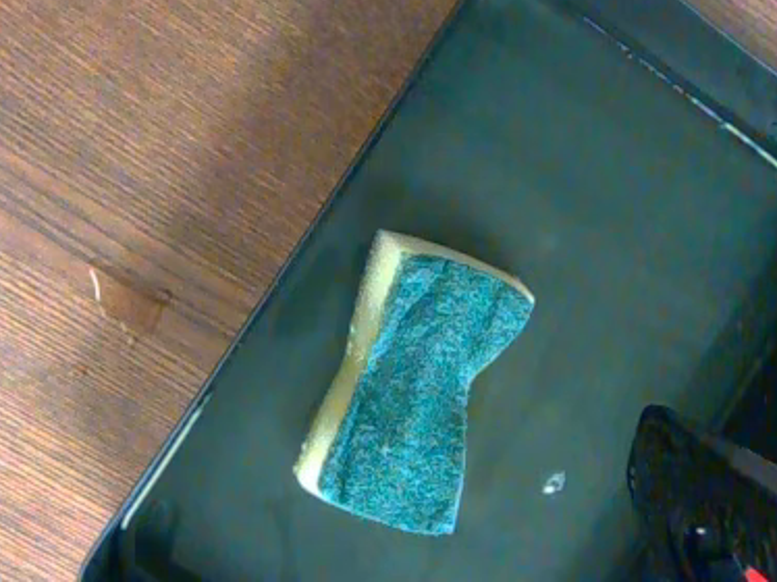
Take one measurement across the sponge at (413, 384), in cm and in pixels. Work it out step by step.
Real size ≈ 9.1 cm
Edges: (366, 518), (461, 254)
Apparent size = sqrt((461 - 366)^2 + (518 - 254)^2) = 281 px
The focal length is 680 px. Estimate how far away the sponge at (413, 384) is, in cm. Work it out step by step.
Depth = focal length * real size / apparent size = 680 * 9.1 / 281 = 22.0 cm
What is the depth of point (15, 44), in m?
0.233
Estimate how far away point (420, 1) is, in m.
0.247
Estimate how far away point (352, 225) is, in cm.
24.3
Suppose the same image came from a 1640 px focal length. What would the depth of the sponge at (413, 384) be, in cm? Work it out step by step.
Depth = focal length * real size / apparent size = 1640 * 9.1 / 281 = 53.1 cm
